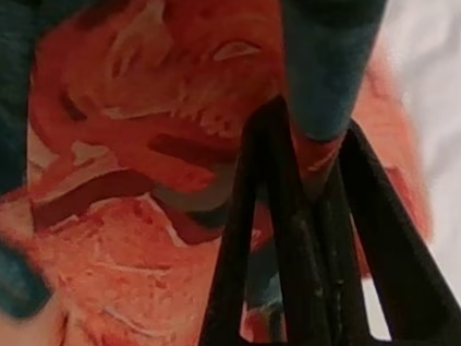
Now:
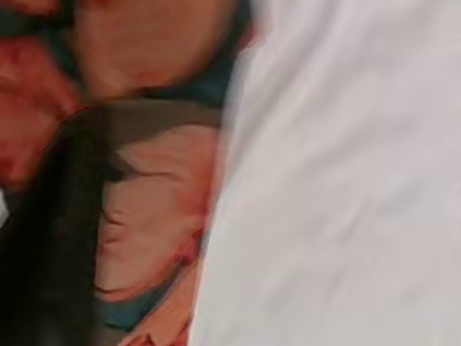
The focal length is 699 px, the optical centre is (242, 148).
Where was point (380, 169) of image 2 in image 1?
out of view
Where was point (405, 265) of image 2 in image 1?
out of view
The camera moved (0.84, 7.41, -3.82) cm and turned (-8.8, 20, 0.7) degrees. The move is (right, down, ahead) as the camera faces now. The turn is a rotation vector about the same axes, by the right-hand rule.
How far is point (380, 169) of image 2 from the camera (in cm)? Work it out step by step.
Same point in image 1: out of view, so can't triangulate
Depth ~ 55.6 cm
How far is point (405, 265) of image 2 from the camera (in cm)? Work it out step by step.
Same point in image 1: out of view, so can't triangulate
Depth ~ 55.5 cm
